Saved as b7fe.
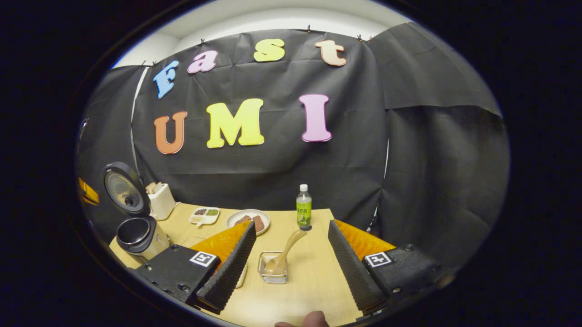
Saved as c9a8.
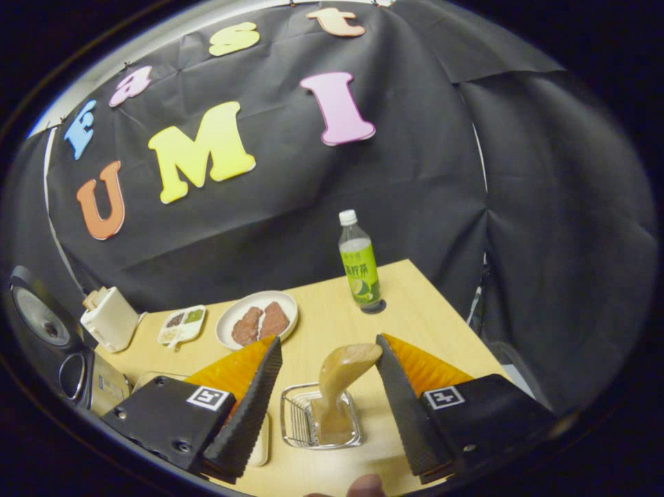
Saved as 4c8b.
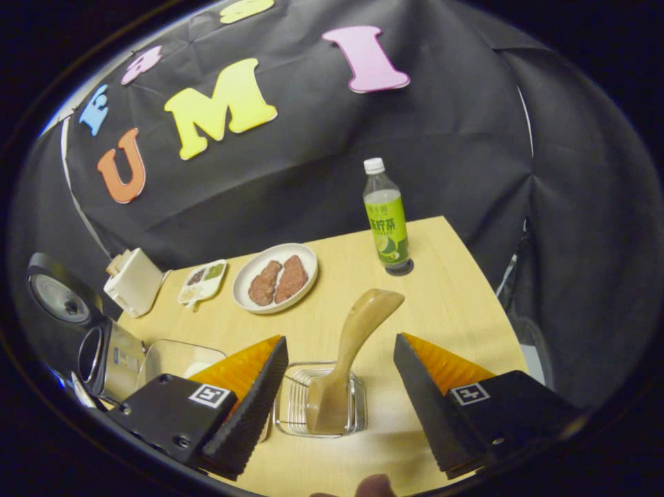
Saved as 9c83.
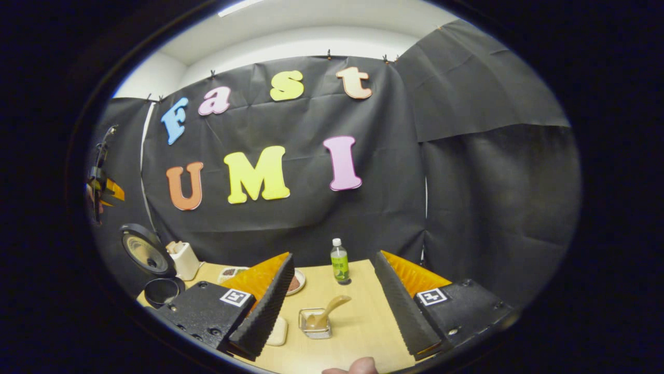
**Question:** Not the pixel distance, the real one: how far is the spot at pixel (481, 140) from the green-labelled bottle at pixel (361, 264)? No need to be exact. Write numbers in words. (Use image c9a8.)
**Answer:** Sixty-nine centimetres

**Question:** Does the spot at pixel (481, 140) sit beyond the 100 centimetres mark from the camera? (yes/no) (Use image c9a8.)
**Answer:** No

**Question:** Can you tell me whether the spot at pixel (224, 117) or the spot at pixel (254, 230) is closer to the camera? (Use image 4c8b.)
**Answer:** The spot at pixel (224, 117)

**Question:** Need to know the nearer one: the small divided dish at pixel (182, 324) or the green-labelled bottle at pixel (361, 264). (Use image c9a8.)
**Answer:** The green-labelled bottle

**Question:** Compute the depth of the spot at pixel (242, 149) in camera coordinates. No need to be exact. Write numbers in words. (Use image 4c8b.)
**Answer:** Fifty-six centimetres

